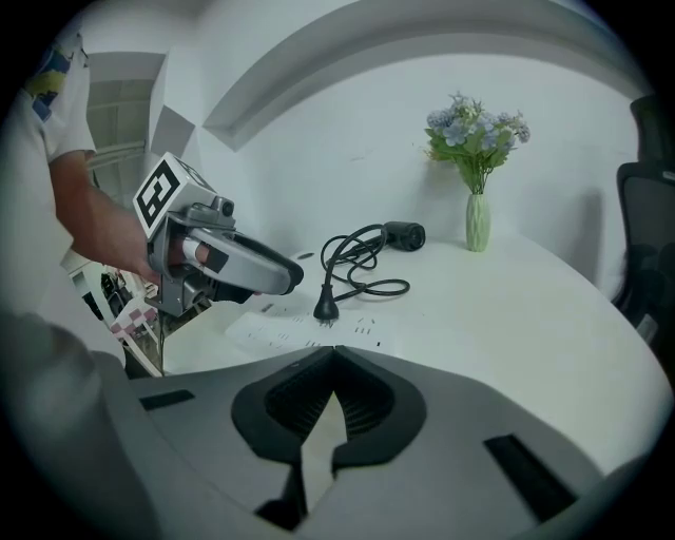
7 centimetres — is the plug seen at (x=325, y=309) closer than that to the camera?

no

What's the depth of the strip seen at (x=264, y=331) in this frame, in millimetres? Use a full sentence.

The range from the camera to the strip seen at (x=264, y=331) is 185 millimetres.

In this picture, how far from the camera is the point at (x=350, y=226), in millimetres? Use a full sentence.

Along the camera's viewing axis, the point at (x=350, y=226) is 561 millimetres out.

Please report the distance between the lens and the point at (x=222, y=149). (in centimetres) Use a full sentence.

In camera coordinates, the point at (x=222, y=149) has a depth of 57.6 centimetres.

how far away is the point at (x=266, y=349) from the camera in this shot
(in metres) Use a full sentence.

The camera is separated from the point at (x=266, y=349) by 0.156 metres.

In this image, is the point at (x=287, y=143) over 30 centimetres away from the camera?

yes

